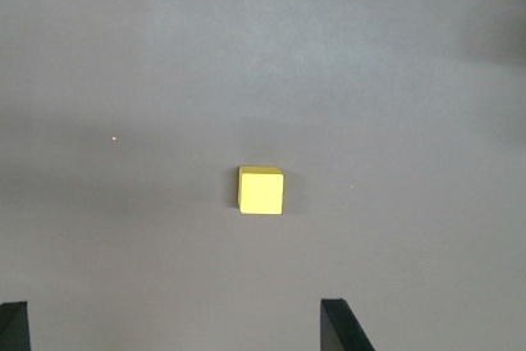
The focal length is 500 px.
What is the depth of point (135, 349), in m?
0.67
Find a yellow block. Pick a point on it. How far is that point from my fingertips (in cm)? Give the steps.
Where the fingertips would meet: at (175, 309), depth ~ 16.4 cm
Yellow block: at (260, 183), depth ~ 59.6 cm
Forward = object depth - fingertip depth = 59.6 - 16.4 = 43.2 cm
Right of the fingertips ~ 7.4 cm
Down from the fingertips ~ 0.6 cm
Straight-line distance = sqrt(forward**2 + right**2 + down**2) = sqrt(43.2**2 + 7.4**2 + 0.6**2) = 43.8 cm
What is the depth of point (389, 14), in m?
0.61
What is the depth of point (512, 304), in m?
0.66
